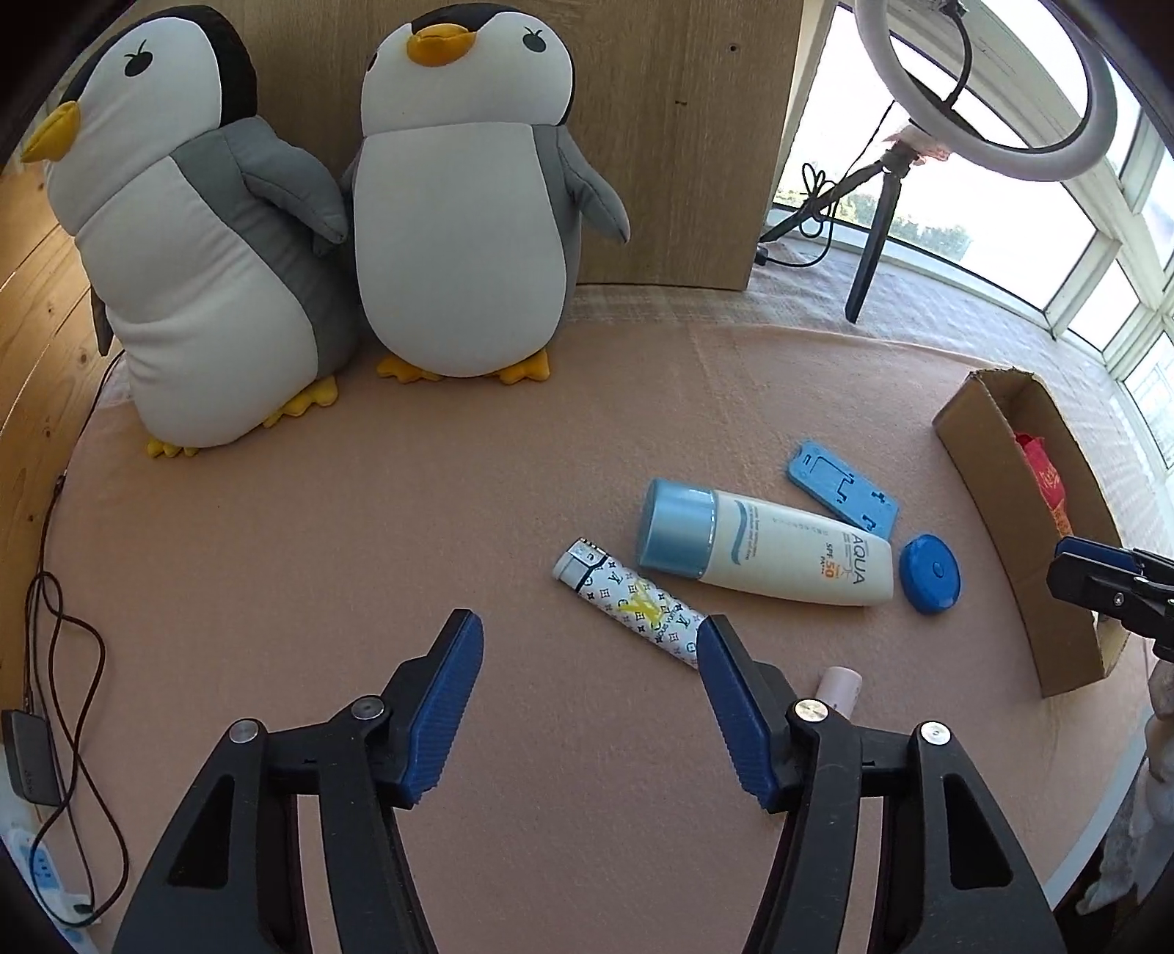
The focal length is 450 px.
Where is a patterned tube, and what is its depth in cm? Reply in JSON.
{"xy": [613, 588], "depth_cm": 19.2}
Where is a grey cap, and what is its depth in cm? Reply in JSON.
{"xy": [679, 521], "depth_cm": 19.2}
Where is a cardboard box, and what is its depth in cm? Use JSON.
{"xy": [976, 428], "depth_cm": 24.2}
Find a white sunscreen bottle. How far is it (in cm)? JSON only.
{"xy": [719, 538], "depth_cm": 19.0}
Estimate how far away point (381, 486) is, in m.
0.21
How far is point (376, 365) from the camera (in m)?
0.26
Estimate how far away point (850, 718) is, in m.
0.18
